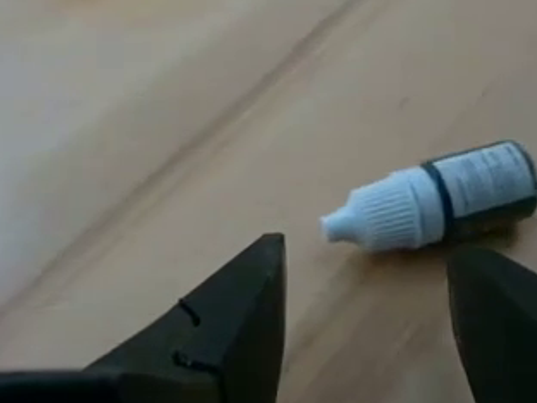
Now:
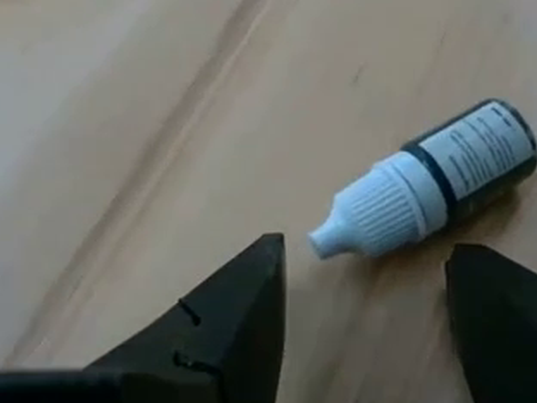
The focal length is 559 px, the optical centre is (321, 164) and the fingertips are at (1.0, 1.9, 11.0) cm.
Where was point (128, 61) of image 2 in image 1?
[205, 57]
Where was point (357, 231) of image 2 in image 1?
[363, 224]
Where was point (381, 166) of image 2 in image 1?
[397, 174]
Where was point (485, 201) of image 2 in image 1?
[483, 227]
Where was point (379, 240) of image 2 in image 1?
[379, 237]
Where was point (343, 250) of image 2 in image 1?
[348, 239]
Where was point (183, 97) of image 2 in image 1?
[241, 97]
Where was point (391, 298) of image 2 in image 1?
[381, 291]
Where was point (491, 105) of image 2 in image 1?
[506, 145]
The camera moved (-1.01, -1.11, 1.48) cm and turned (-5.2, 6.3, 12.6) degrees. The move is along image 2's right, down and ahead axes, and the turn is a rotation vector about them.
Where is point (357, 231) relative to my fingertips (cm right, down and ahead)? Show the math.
Same point in image 1: (363, 224)
Lens distortion: small
Without the rotation = (363, 224) rotated by (5.2, -6.3, -12.6) degrees = (308, 169)
Parallax in y = 169 - 231 = -62 px
Pixels from centre = 169 - 164 = 5 px
Depth = (focal length × move down - pixels from centre × move ahead) / parallax = (559 × (-1.11) - 5 × 1.48) / (-62) = (-620.49 - 7.4) / (-62) = -627.89 / (-62) = 10.1 cm
Right of the camera = (x - centre x) × depth / focal length = (357 - 321) × 10.1 / 559 = 0.7 cm
Down from the camera = (y - centre y) × depth / focal length = (231 - 164) × 10.1 / 559 = 1.2 cm
From the fingertips = (right, down, depth) - fingertips = (0.7, 1.2, 10.1) - (1.0, 1.9, 11.0) = (-0.3, -0.7, -0.9) cm
Between the fingers? yes
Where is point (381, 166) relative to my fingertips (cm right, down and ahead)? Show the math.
Same point in image 1: (397, 174)
Lens distortion: small
Without the rotation = (397, 174) rotated by (5.2, -6.3, -12.6) degrees = (330, 114)
Parallax in y = 114 - 166 = -52 px
Pixels from centre = 114 - 164 = -50 px
Depth = (focal length × move down - pixels from centre × move ahead) / parallax = (559 × (-1.11) - (-50) × 1.48) / (-52) = (-620.49 - (-74)) / (-52) = -546.49 / (-52) = 10.5 cm
Right of the camera = (x - centre x) × depth / focal length = (381 - 321) × 10.5 / 559 = 1.1 cm
Down from the camera = (y - centre y) × depth / focal length = (166 - 164) × 10.5 / 559 = 0.0 cm
From the fingertips = (right, down, depth) - fingertips = (1.1, 0.0, 10.5) - (1.0, 1.9, 11.0) = (0.1, -1.9, -0.5) cm
Between the fingers? no
